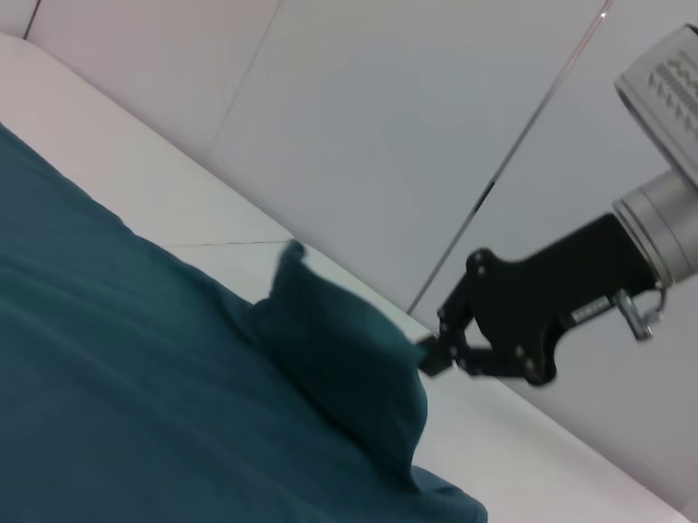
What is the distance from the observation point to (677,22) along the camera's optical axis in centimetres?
71.1

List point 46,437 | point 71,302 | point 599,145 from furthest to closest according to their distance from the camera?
point 599,145
point 71,302
point 46,437

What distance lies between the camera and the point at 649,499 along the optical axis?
719 mm

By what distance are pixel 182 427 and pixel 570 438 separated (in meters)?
0.52

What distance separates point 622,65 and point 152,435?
2.069ft

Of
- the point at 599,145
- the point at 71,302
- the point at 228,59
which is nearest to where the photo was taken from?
the point at 71,302

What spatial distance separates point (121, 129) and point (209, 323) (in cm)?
47.8

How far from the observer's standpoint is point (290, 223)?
0.92m

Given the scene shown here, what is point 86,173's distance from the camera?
70.4 centimetres

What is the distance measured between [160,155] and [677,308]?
2.187 feet

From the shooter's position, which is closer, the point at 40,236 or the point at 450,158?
the point at 40,236

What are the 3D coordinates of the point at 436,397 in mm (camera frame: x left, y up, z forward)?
(-95, -132, 666)

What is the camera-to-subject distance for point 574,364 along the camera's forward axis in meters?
0.78

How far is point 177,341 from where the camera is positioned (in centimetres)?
48.9

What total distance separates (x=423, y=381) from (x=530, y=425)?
144 millimetres

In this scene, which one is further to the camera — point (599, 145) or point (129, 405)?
point (599, 145)

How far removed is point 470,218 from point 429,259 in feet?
0.24

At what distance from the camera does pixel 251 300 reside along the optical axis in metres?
0.64

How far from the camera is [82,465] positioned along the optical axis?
33.9 centimetres

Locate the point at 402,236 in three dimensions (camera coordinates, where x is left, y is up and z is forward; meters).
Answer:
(-0.079, 0.037, 0.855)

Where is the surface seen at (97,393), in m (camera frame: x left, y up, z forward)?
(0.143, -0.076, 0.393)

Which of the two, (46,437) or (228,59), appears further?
(228,59)

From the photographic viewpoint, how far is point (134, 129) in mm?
953
